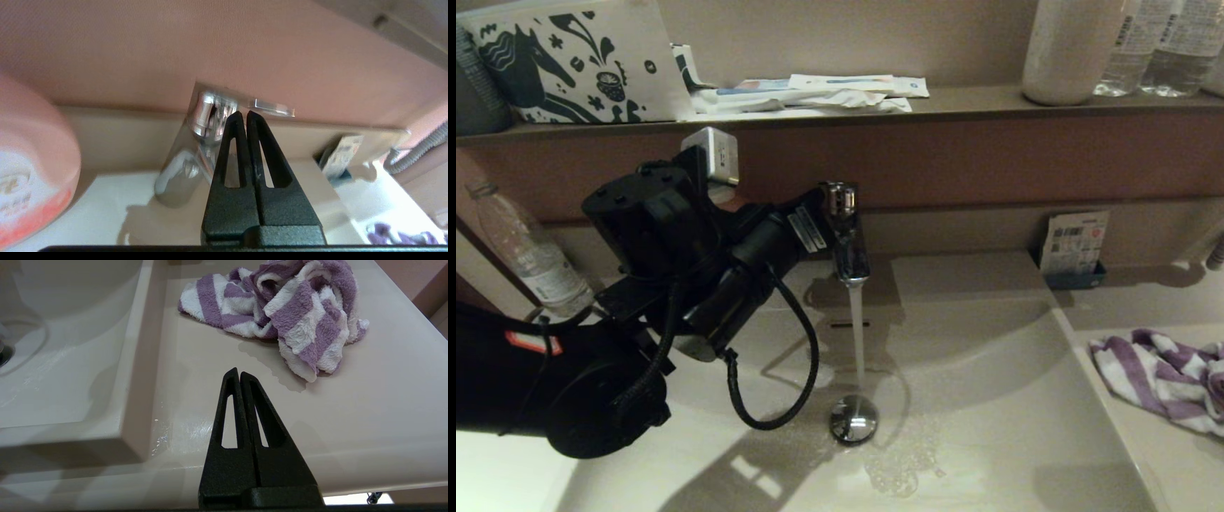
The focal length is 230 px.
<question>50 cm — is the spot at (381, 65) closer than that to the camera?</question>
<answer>yes</answer>
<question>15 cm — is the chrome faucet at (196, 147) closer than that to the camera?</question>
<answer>no</answer>
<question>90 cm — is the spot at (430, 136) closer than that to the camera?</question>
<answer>yes</answer>
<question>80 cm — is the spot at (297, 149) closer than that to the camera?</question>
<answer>yes</answer>
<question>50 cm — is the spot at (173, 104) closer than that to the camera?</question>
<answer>yes</answer>
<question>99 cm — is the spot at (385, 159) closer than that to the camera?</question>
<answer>yes</answer>
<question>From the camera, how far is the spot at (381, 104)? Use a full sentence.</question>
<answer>Measured from the camera, the spot at (381, 104) is 41.7 cm away.</answer>
